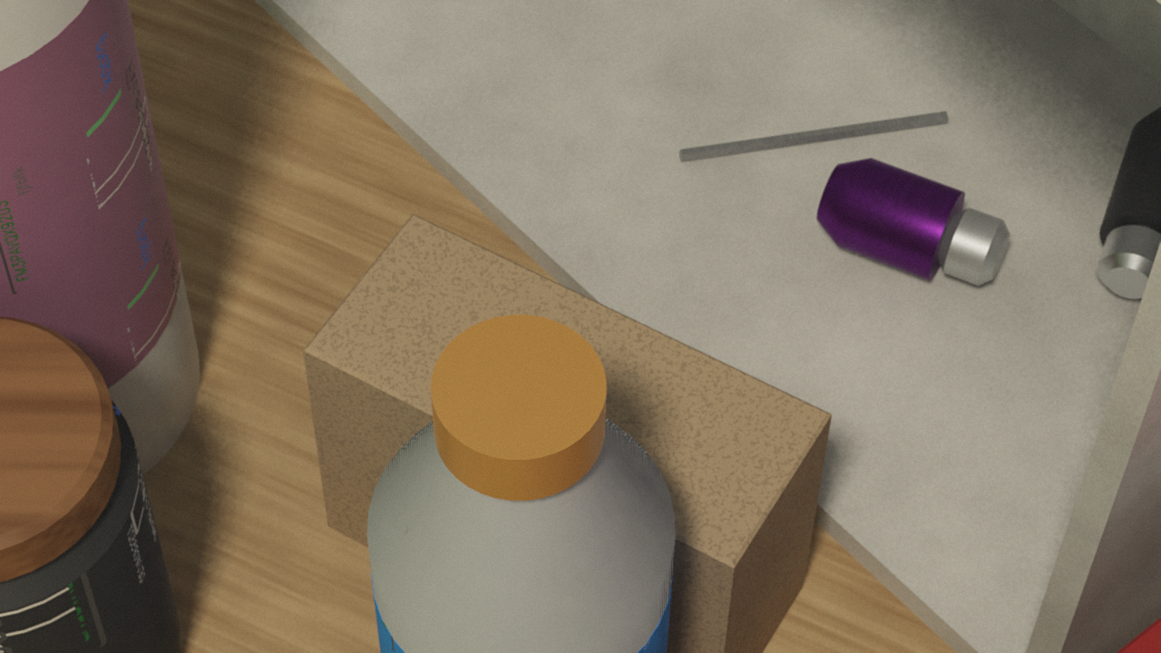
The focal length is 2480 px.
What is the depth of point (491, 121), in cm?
64.3
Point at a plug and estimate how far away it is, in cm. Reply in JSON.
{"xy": [910, 222], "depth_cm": 59.9}
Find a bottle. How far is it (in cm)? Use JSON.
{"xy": [521, 509], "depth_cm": 42.9}
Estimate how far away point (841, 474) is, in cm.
58.2
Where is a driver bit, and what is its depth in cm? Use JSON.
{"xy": [813, 136], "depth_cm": 63.8}
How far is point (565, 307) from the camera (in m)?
0.528
